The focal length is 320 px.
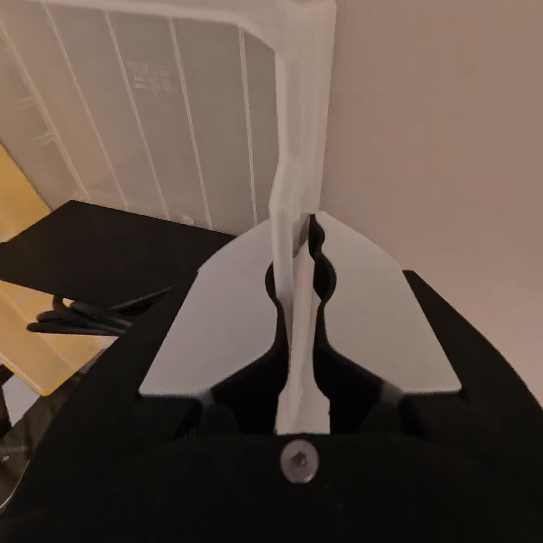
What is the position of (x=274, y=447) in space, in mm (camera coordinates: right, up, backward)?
(1, -28, -56)

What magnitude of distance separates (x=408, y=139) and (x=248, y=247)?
10.1cm

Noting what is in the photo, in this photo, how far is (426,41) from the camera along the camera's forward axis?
11.6 cm

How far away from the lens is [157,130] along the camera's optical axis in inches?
7.63

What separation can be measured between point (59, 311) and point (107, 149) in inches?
4.13

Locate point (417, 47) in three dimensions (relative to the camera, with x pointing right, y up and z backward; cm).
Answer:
(6.1, 9.4, -11.8)

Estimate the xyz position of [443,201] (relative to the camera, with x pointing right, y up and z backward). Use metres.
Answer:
(0.093, 0.039, -0.160)

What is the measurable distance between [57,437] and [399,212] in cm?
16.8

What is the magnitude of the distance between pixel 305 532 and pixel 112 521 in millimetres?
26

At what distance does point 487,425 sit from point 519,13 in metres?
0.139

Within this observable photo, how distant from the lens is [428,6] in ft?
0.355

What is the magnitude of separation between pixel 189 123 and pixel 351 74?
9.6cm

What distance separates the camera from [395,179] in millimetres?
162

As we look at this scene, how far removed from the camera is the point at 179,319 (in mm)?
85

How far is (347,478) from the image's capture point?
51 millimetres

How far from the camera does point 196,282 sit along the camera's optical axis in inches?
3.77

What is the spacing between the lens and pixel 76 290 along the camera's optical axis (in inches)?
7.95

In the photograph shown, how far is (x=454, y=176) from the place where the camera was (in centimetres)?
14.9
